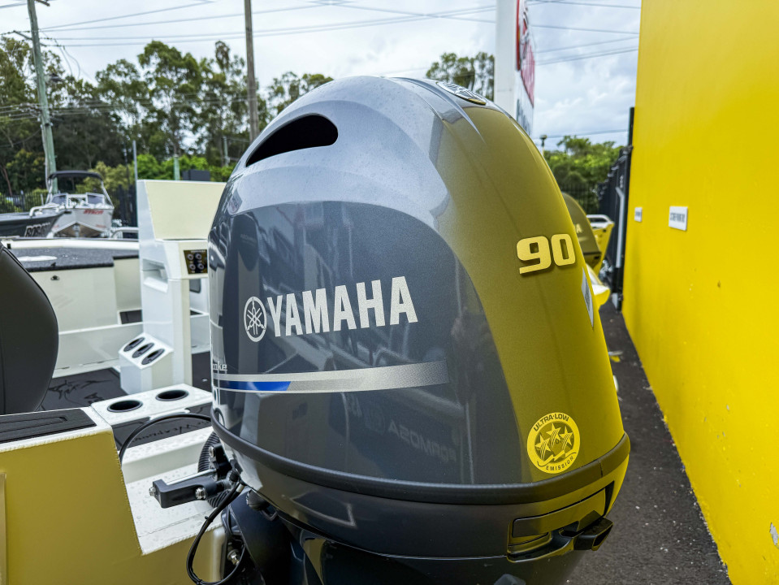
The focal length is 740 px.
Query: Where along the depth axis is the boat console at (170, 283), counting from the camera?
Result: Approx. 137.7 in.
